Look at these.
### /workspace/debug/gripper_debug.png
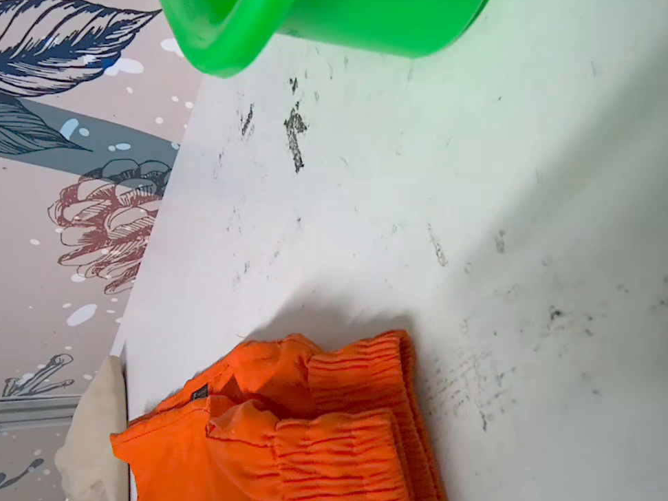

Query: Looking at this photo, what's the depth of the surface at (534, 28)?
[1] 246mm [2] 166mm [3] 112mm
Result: [2] 166mm
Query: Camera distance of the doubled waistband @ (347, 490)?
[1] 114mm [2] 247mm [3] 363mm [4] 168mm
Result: [4] 168mm
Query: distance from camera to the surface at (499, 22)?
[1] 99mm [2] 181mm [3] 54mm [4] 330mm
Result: [2] 181mm
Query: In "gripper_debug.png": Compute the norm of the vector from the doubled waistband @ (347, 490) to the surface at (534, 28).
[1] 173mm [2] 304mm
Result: [1] 173mm
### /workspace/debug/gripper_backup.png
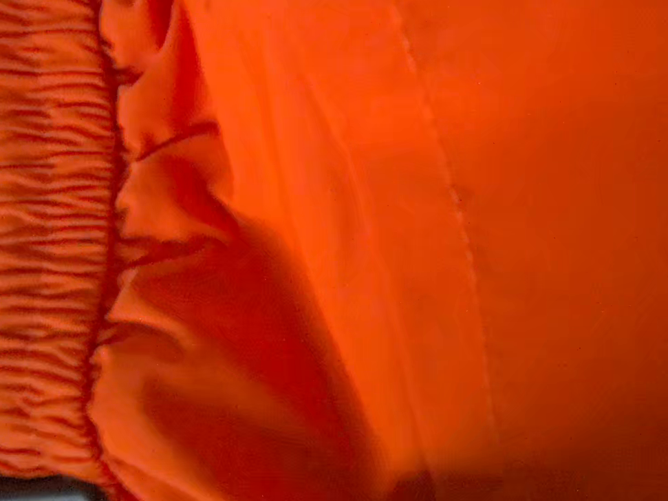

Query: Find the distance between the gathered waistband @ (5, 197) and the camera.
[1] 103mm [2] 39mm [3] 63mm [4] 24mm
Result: [1] 103mm
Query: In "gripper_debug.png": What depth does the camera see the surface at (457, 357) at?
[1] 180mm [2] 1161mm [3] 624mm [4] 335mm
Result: [1] 180mm
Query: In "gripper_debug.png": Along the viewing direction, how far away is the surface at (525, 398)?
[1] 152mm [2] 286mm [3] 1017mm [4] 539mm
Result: [1] 152mm
